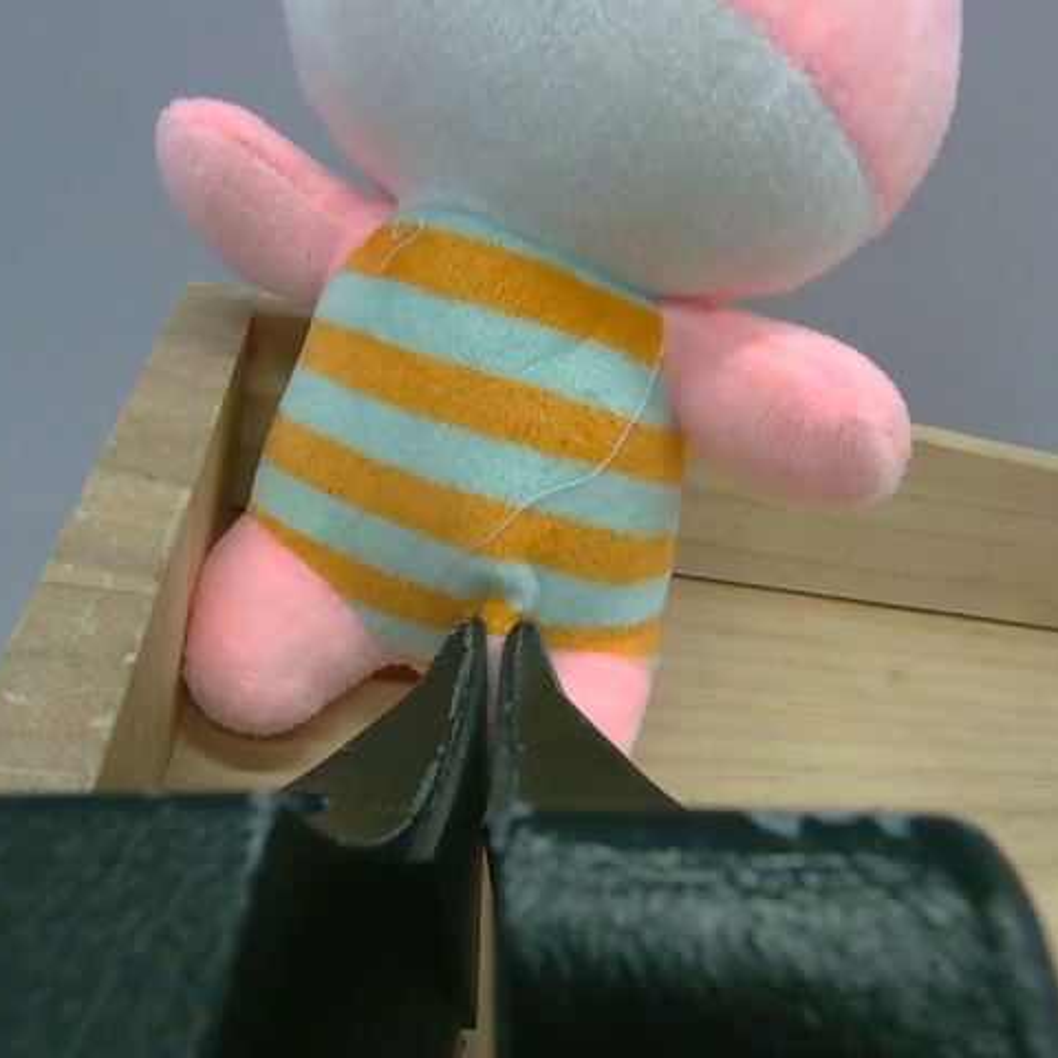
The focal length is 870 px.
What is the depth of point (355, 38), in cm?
12.8
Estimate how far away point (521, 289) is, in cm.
14.0
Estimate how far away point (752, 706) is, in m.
0.206
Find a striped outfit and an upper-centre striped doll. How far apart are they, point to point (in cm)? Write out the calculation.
Striped outfit: at (474, 373), depth ≈ 14.0 cm
Upper-centre striped doll: at (600, 170), depth ≈ 12.8 cm
Difference in the image plane ≈ 3.4 cm
Depth difference = 14.0 - 12.8 = 1.2 cm
Straight-line distance = √(difference in the image plane² + depth difference²) = √(3.4² + 1.2²) = 3.6 cm
